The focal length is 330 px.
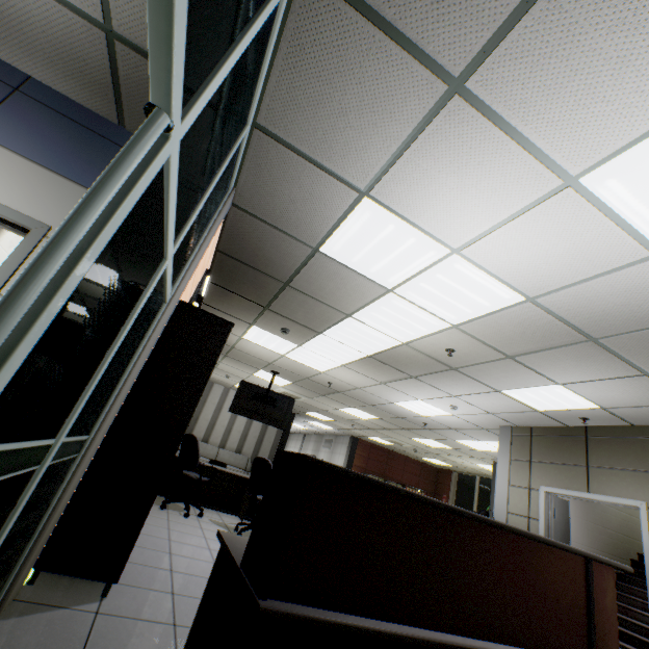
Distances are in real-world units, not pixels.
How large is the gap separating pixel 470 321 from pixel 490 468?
433 inches

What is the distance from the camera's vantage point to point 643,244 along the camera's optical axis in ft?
8.00

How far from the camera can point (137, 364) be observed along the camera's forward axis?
2.41 m

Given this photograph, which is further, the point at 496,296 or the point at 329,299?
the point at 329,299

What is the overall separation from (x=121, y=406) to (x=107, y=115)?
240 cm

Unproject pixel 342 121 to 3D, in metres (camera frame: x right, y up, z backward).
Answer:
(0.12, 1.38, -2.25)

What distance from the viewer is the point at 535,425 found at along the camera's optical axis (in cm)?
668

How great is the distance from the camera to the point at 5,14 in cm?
227

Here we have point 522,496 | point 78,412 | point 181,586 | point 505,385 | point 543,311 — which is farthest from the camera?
point 522,496

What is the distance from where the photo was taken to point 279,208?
320cm

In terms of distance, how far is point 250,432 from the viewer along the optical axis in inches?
524

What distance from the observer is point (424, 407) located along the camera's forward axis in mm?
7753

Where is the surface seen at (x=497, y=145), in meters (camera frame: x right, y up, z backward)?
(1.09, 1.13, -2.10)

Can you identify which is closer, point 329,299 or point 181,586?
point 181,586

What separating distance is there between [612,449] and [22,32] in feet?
27.9

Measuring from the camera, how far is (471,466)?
13264 millimetres

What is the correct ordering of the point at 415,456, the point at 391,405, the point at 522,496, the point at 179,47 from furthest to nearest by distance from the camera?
the point at 415,456
the point at 391,405
the point at 522,496
the point at 179,47

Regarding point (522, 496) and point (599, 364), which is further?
point (522, 496)

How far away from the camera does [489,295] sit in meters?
3.45

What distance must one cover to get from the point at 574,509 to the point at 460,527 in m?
8.40

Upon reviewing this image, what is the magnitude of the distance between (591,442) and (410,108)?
6400 millimetres

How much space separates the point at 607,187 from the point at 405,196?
1292 mm

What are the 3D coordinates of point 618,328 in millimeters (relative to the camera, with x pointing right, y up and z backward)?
(2930, -37, -3318)
